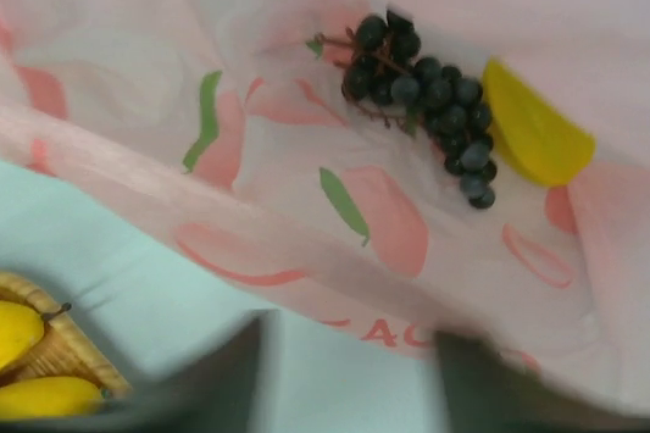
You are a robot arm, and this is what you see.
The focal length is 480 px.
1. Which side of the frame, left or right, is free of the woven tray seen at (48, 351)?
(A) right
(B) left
A
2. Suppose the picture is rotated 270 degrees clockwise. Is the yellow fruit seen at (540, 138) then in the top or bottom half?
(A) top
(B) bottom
A
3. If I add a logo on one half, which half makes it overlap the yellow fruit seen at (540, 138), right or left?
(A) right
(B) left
A
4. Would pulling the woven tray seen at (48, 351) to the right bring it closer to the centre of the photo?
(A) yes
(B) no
A
